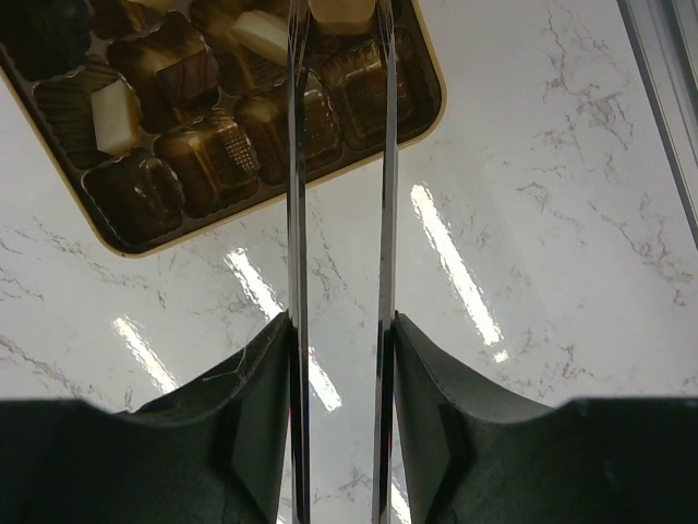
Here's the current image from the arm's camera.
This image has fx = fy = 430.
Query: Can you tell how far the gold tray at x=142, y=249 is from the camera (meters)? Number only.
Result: 0.214
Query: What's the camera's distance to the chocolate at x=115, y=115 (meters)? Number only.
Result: 0.219
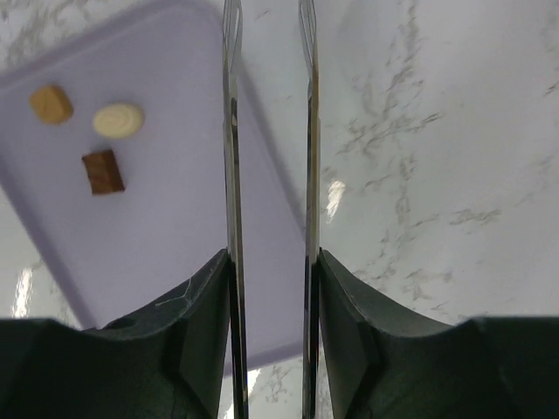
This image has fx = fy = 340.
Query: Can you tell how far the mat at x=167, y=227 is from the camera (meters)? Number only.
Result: 0.293
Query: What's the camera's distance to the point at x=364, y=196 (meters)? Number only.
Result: 0.276
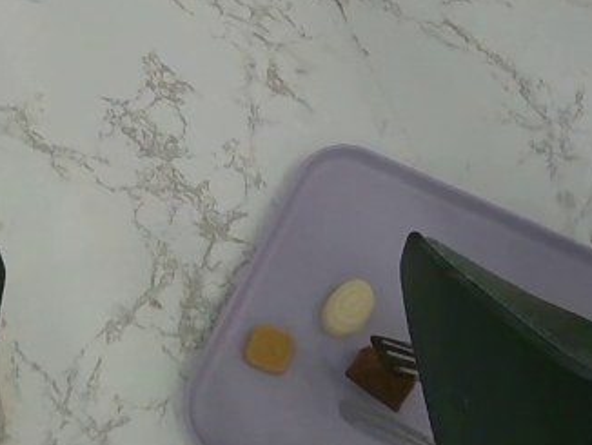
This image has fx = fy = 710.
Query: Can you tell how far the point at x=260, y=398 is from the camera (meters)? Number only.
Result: 0.418
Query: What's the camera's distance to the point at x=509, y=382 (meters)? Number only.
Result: 0.103
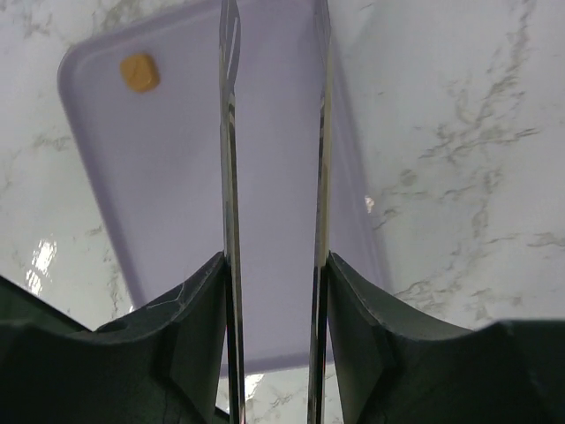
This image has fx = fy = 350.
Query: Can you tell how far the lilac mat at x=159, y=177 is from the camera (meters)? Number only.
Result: 0.295
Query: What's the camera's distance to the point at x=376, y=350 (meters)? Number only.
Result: 0.068
